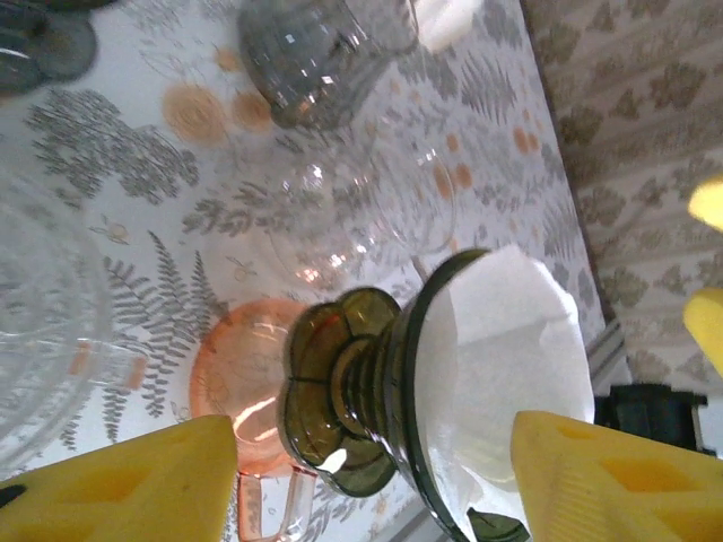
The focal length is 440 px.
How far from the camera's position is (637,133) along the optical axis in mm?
675

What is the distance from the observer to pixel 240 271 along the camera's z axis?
0.279 m

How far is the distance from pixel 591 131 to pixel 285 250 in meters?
0.635

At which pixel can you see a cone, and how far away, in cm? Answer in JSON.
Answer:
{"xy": [497, 349], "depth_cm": 14.7}

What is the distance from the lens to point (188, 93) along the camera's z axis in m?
0.276

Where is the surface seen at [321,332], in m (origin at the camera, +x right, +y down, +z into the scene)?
(-0.020, 0.027, 0.199)

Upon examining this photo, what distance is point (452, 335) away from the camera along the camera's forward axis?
13.4 cm

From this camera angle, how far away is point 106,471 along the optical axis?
0.070 m

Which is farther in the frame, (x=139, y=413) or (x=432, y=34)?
(x=432, y=34)

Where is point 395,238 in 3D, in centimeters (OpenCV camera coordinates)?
(2.7, -2.9, 38.8)

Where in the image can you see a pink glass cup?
[243,372]

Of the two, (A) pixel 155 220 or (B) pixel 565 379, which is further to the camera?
(A) pixel 155 220

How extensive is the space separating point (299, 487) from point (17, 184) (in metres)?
0.195

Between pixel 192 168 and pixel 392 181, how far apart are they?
0.607 ft

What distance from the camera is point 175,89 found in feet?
0.888

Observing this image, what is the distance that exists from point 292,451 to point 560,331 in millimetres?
120

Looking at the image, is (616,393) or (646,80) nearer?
(616,393)

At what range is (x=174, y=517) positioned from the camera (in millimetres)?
66

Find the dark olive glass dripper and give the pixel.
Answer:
(358, 390)

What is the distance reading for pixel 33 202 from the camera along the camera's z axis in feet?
0.690
